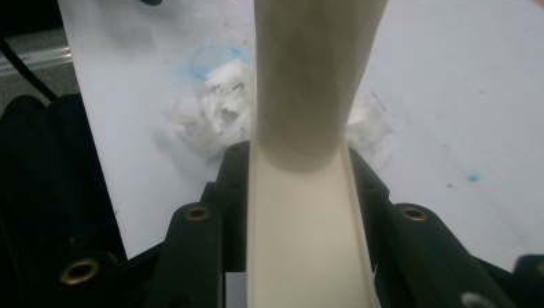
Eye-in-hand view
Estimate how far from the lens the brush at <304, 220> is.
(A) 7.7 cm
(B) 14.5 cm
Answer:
A
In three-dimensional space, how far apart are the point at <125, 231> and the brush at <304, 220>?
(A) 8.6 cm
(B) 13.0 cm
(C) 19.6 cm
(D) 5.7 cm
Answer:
B
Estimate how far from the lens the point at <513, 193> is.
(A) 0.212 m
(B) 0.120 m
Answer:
A
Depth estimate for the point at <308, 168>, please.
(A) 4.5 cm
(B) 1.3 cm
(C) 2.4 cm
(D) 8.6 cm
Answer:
D
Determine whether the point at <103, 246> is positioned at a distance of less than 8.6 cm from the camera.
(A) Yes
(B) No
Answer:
B
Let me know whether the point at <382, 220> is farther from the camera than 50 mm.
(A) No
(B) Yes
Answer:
B
